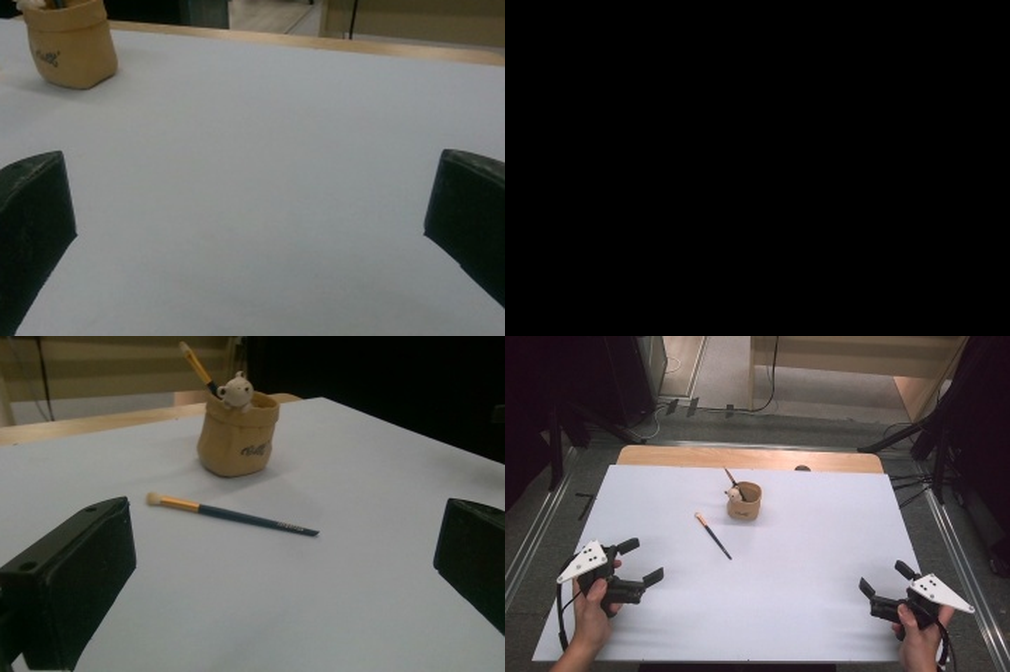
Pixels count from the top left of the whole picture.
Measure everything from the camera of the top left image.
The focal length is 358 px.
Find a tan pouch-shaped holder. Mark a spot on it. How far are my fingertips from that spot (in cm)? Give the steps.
Where the fingertips would meet: at (252, 192), depth ≈ 11.2 cm
Tan pouch-shaped holder: at (73, 39), depth ≈ 32.8 cm
Ahead = object depth - fingertip depth = 32.8 - 11.2 = 21.6 cm
Right of the fingertips ≈ -14.8 cm
Down from the fingertips ≈ -12.8 cm
Straight-line distance = √(ahead² + right² + down²) = √(21.6² + (-14.8)² + (-12.8)²) = 29.1 cm
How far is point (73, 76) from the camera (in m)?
0.347
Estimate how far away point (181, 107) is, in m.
0.317
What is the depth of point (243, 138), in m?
0.271
